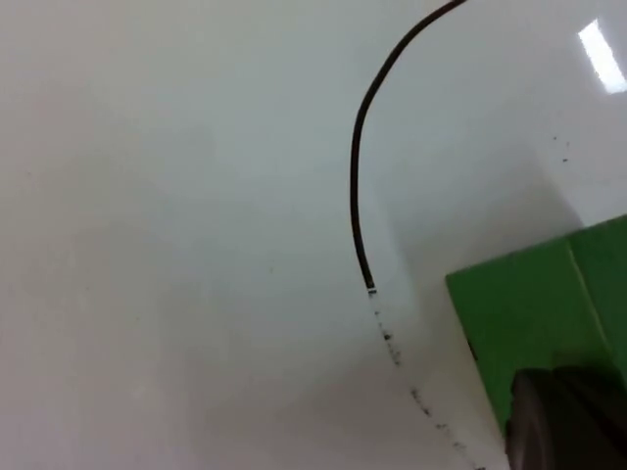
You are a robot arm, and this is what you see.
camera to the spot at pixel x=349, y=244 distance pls ~16 centimeters
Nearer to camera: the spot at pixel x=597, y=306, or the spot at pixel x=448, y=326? The spot at pixel x=597, y=306
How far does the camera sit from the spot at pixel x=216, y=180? ~15 centimeters
